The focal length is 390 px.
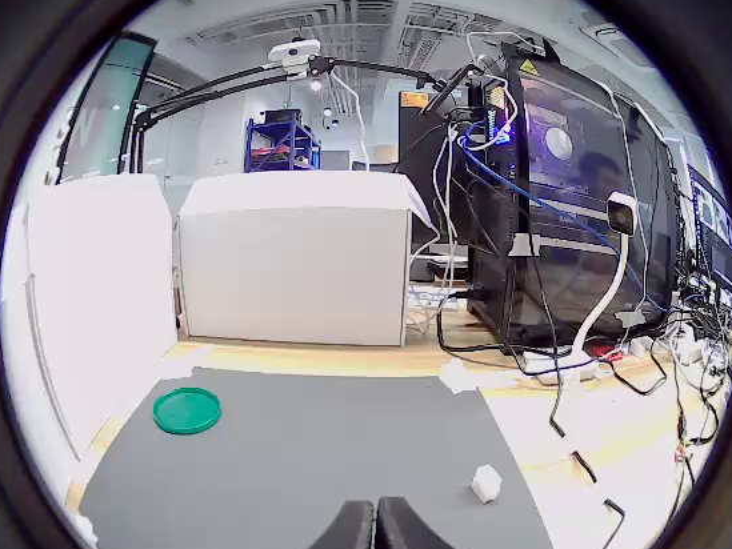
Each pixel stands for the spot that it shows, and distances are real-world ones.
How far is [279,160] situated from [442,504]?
13.937 feet

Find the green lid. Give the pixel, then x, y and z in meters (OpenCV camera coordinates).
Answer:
(187, 409), at (-0.190, 0.139, 0.331)

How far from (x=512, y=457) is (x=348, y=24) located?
4.235 metres

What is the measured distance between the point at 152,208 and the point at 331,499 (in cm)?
42.6

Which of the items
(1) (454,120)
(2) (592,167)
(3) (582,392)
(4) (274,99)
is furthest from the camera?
(4) (274,99)

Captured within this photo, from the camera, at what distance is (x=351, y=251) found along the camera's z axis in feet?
1.629

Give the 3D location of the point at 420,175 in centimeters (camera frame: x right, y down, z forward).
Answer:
(9.2, -17.1, 62.1)

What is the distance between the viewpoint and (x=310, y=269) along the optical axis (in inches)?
19.84

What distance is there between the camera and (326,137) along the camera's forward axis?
16.557 feet

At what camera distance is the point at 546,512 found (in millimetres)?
193

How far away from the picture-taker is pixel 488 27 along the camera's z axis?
8.758 feet

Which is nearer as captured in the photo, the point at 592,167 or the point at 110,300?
the point at 110,300

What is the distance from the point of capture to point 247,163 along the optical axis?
388.8 cm

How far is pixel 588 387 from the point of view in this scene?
0.380m

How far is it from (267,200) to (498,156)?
0.328 m

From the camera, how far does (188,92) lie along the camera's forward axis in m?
0.472

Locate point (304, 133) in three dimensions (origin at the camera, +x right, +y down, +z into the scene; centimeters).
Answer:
(-75.0, -174.6, 425.2)

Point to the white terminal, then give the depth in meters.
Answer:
[486,484], 0.225 meters

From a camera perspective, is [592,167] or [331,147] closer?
[592,167]
